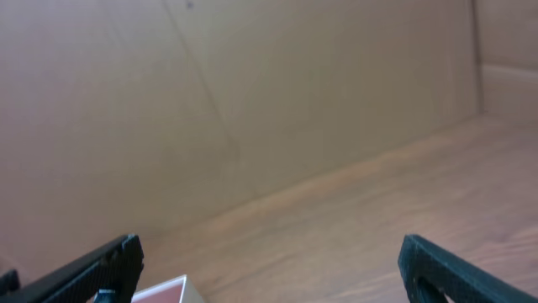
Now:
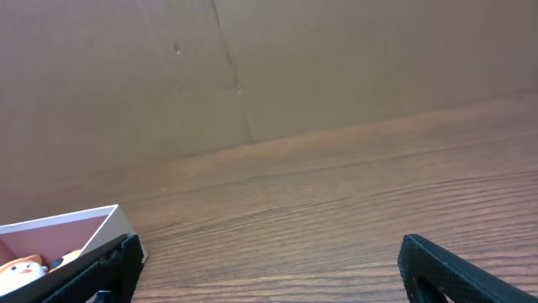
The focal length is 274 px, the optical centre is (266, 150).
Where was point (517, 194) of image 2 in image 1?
[442, 219]
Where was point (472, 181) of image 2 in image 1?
[416, 212]
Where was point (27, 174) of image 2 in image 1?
[78, 255]
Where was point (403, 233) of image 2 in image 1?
[376, 259]
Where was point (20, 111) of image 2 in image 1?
[71, 207]
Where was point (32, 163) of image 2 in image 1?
[82, 246]
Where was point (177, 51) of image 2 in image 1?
[192, 143]
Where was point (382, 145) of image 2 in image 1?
[357, 188]
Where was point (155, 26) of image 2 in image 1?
[172, 128]
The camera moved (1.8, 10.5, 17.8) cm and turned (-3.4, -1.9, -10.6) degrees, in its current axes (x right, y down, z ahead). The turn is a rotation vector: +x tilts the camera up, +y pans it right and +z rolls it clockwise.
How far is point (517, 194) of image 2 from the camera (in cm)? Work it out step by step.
Same point in image 1: (442, 219)
Lens distortion: small
With the camera's turn undone = (442, 219) rotated by (3.4, 1.9, 10.6) degrees = (438, 235)
Shift in x = 438 - 517 = -79 px
Pixels from centre = 438 - 266 = 172 px
Depth = (focal length × move right - pixels from centre × move ahead) / shift = (274 × 1.8 - 172 × 17.8) / (-79) = (493.2 - 3061.6) / (-79) = -2568.4 / (-79) = 32.5 cm
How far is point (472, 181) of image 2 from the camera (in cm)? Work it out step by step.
Same point in image 1: (416, 212)
Lens distortion: small
With the camera's turn undone = (416, 212) rotated by (3.4, 1.9, 10.6) degrees = (413, 223)
Shift in x = 413 - 472 = -59 px
Pixels from centre = 413 - 266 = 147 px
Depth = (focal length × move right - pixels from centre × move ahead) / shift = (274 × 1.8 - 147 × 17.8) / (-59) = (493.2 - 2616.6) / (-59) = -2123.4 / (-59) = 36.0 cm
